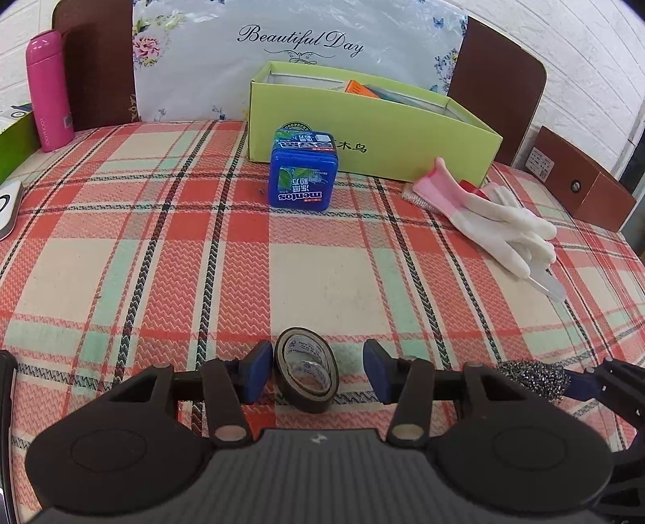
the spot at 379,75 depth (from camera): 36 cm
the spot at 521,253 depth (from camera): 27 cm
the spot at 494,283 depth (from camera): 24 cm
